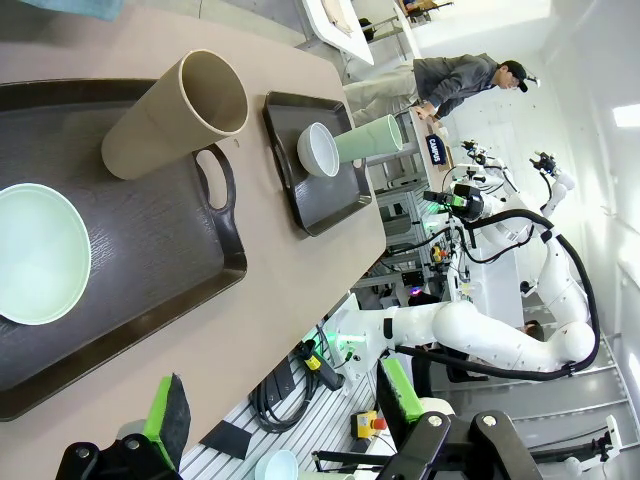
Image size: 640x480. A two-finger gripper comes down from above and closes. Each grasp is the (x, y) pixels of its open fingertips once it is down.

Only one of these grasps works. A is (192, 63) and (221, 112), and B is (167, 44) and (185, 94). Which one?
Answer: B

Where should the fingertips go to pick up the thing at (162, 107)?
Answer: [[154, 68], [197, 156]]

